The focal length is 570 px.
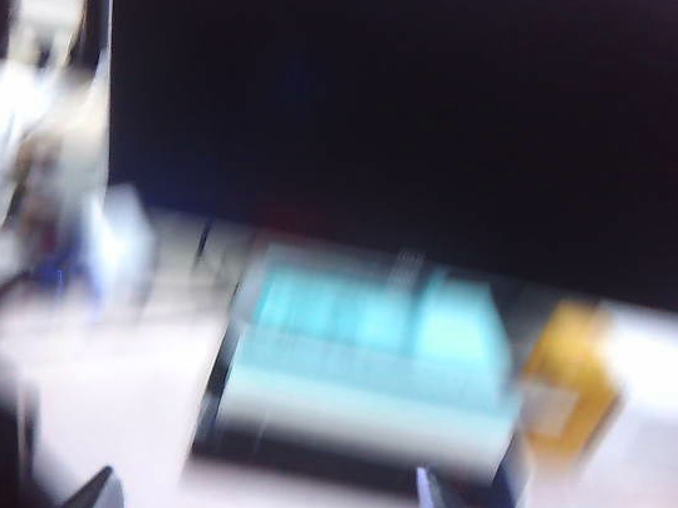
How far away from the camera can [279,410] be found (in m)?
0.503

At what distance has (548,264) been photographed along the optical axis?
0.505m

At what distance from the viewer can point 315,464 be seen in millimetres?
494

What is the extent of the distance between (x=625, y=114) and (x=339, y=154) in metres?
0.221

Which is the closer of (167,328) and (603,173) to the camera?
(603,173)

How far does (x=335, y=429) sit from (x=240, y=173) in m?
0.240

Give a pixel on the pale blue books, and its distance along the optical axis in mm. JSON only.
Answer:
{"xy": [368, 351], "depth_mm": 567}

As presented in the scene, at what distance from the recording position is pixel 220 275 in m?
0.699

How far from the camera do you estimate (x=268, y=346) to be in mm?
536

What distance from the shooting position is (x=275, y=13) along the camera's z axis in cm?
40.9

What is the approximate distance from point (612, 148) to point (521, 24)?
0.406 ft

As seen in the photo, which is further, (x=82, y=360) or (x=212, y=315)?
(x=212, y=315)

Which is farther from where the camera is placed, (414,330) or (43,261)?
(43,261)

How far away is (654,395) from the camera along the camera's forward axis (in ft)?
1.827

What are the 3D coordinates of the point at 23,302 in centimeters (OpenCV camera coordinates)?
(-36.2, 5.6, 64.9)

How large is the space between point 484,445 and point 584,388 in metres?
0.112

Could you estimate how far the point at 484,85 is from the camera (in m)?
0.434

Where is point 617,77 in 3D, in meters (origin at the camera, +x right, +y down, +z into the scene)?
(0.207, -0.132, 0.432)
